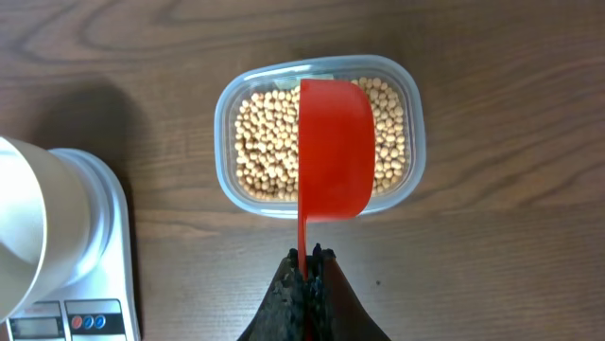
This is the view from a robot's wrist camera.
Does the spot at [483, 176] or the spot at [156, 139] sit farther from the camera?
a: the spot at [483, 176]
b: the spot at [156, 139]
b
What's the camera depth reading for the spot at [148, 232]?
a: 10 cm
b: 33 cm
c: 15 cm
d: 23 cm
b
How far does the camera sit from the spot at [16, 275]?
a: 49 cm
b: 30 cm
b
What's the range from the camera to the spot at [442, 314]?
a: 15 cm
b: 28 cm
b
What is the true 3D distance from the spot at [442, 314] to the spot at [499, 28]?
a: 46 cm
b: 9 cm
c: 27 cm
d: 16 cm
c
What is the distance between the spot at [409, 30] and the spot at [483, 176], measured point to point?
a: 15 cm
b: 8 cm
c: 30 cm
a
